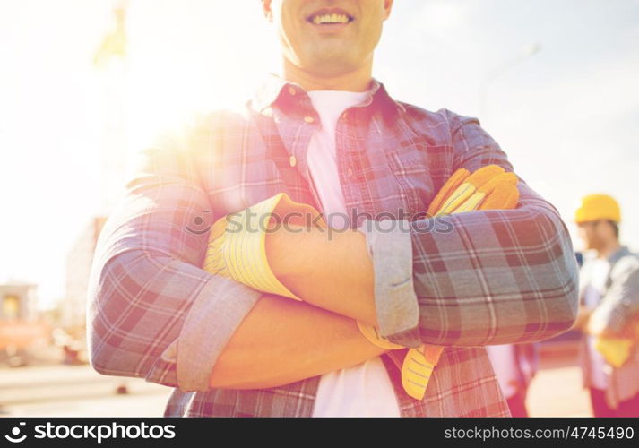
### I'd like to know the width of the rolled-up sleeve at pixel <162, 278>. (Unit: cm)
~19 centimeters

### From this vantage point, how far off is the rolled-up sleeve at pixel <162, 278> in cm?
~94 centimeters

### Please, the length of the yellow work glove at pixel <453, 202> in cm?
~29 centimeters

